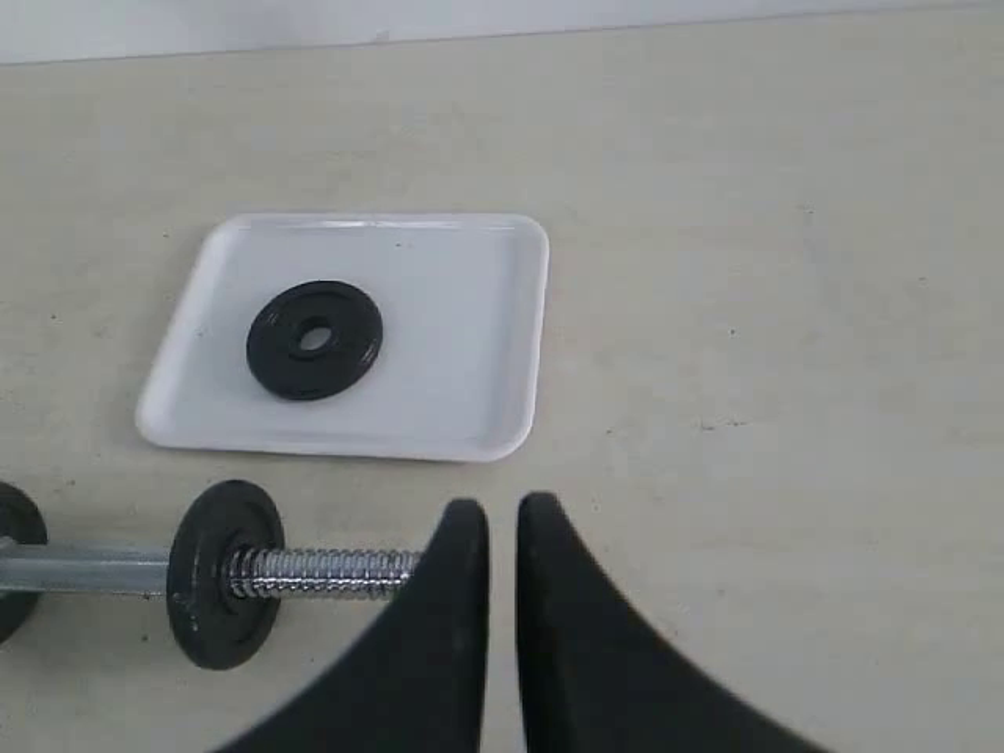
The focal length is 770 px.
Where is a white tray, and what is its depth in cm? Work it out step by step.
Location: (455, 281)
Opposite edges: (172, 324), (539, 340)
Apparent size = √((539 - 172)² + (340 - 324)²) = 367 px
Actual size ≈ 26.0 cm
Distance from the camera = focal length · actual size / apparent size = 770 · 26.0 / 367 = 54.6 cm
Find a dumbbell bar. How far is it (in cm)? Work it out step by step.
Location: (225, 573)
Opposite edges: (210, 488), (210, 667)
Apparent size = 667 - 488 = 179 px
Actual size ≈ 8.3 cm
Distance from the camera = focal length · actual size / apparent size = 770 · 8.3 / 179 = 35.7 cm
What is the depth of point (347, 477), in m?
0.470
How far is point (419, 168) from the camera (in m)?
0.608
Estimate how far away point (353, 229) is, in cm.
57.9
